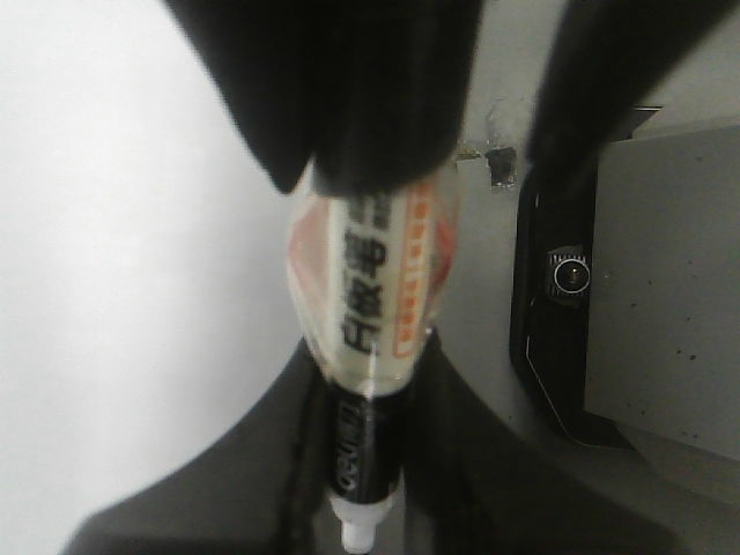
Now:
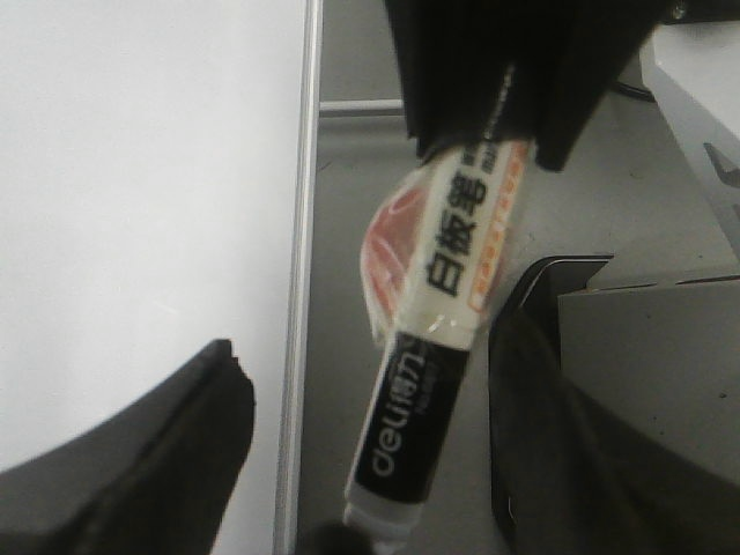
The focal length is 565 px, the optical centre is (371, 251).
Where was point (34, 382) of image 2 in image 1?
[46, 159]
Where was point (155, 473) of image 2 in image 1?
on the gripper
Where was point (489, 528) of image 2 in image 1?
[504, 372]
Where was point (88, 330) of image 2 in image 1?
[99, 112]
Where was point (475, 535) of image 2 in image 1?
[490, 378]
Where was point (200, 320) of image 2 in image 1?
[218, 120]
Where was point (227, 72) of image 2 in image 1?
out of view
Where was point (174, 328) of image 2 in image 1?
[190, 125]
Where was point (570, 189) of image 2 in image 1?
hidden
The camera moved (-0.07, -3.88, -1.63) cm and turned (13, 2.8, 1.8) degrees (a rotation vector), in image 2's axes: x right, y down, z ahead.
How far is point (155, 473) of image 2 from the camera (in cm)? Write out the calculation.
Same point in image 1: it moves with the camera, so can't triangulate
Estimated depth ≈ 7.6 cm
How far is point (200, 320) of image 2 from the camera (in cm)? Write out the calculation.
Same point in image 1: (218, 120)
Lens distortion: small
Without the rotation = (218, 120) rotated by (-13, -2.8, -1.8) degrees = (190, 255)
Parallax in y = 255 - 320 = -65 px
Pixels from centre = 255 - 251 = 4 px
Depth = (focal length × move down - pixels from centre × move ahead) / parallax = (565 × (-3.88) - 4 × (-1.63)) / (-65) = (-2192.2 - (-6.52)) / (-65) = -2185.68 / (-65) = 33.6 cm
